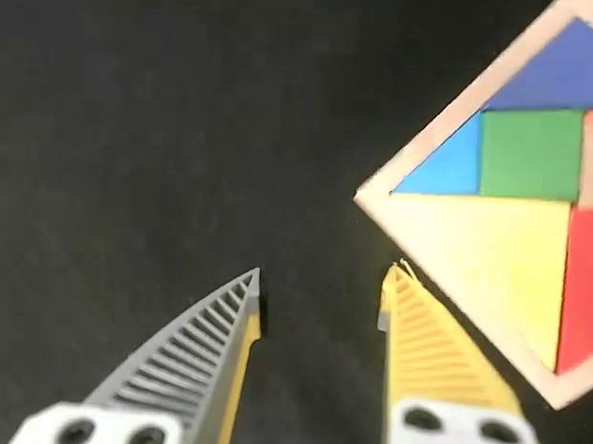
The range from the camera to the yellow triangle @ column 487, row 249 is 17.7 cm.
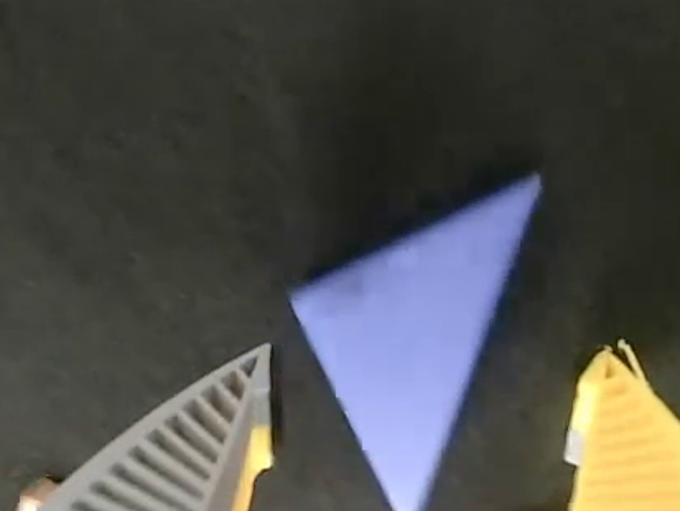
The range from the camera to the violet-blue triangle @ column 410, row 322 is 13.2 cm.
